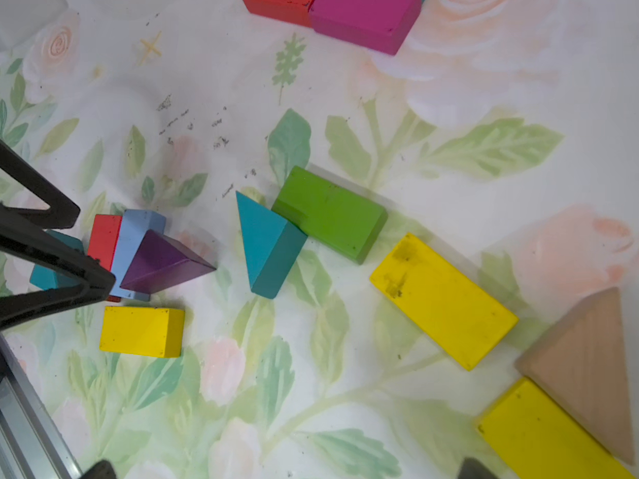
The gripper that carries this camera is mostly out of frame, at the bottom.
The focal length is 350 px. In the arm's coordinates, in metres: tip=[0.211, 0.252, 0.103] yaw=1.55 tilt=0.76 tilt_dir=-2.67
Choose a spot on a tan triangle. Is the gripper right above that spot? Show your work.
Tan triangle: at (573, 362)
Spot straight below the gripper: (362, 416)
Gap right in the image: about 0.083 m
Gap up in the image: about 0.028 m
Image right, in the arm's axes = (cos(yaw), sin(yaw)) = (cos(1.55), sin(1.55)) = (0.021, 1.000)
Image up, in the arm's axes = (-sin(yaw), cos(yaw)) = (-1.000, 0.021)
Move = gap right * image right + gap up * image up = 0.083 * (0.021, 1.000) + 0.028 * (-1.000, 0.021) = (-0.026, 0.084) m
New position = tip + move = (0.211, 0.252) + (-0.026, 0.084) = (0.185, 0.336) m
Length of the move = sqrt((-0.026)^2 + 0.084^2) = 0.088 m
Lined up (within 0.02 m)? 0.088 >= 0.02, so no
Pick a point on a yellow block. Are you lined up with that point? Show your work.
Yellow block: at (456, 313)
Spot straight below the gripper: (362, 416)
Gap right in the image: about 0.047 m
Gap up in the image: about 0.046 m
Image right, in the arm's axes = (cos(yaw), sin(yaw)) = (cos(1.55), sin(1.55)) = (0.021, 1.000)
Image up, in the arm's axes = (-sin(yaw), cos(yaw)) = (-1.000, 0.021)
Move = gap right * image right + gap up * image up = 0.047 * (0.021, 1.000) + 0.046 * (-1.000, 0.021) = (-0.045, 0.048) m
New position = tip + move = (0.211, 0.252) + (-0.045, 0.048) = (0.166, 0.300) m
Length of the move = sqrt((-0.045)^2 + 0.048^2) = 0.066 m
Lined up (within 0.02 m)? 0.066 >= 0.02, so no
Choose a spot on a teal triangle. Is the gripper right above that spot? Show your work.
Teal triangle: at (261, 223)
Spot straight below the gripper: (362, 416)
Gap right in the image: about -0.044 m
Gap up in the image: about 0.093 m
Image right, in the arm's axes = (cos(yaw), sin(yaw)) = (cos(1.55), sin(1.55)) = (0.021, 1.000)
Image up, in the arm's axes = (-sin(yaw), cos(yaw)) = (-1.000, 0.021)
Move = gap right * image right + gap up * image up = -0.044 * (0.021, 1.000) + 0.093 * (-1.000, 0.021) = (-0.094, -0.042) m
New position = tip + move = (0.211, 0.252) + (-0.094, -0.042) = (0.117, 0.210) m
Length of the move = sqrt((-0.094)^2 + (-0.042)^2) = 0.103 m
Lined up (within 0.02 m)? 0.103 >= 0.02, so no
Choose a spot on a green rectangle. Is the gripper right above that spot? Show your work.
Green rectangle: at (330, 213)
Spot straight below the gripper: (362, 416)
Gap right in the image: about -0.010 m
Gap up in the image: about 0.099 m
Image right, in the arm's axes = (cos(yaw), sin(yaw)) = (cos(1.55), sin(1.55)) = (0.021, 1.000)
Image up, in the arm's axes = (-sin(yaw), cos(yaw)) = (-1.000, 0.021)
Move = gap right * image right + gap up * image up = -0.010 * (0.021, 1.000) + 0.099 * (-1.000, 0.021) = (-0.099, -0.008) m
New position = tip + move = (0.211, 0.252) + (-0.099, -0.008) = (0.112, 0.244) m
Length of the move = sqrt((-0.099)^2 + (-0.008)^2) = 0.099 m
Lined up (within 0.02 m)? 0.099 >= 0.02, so no
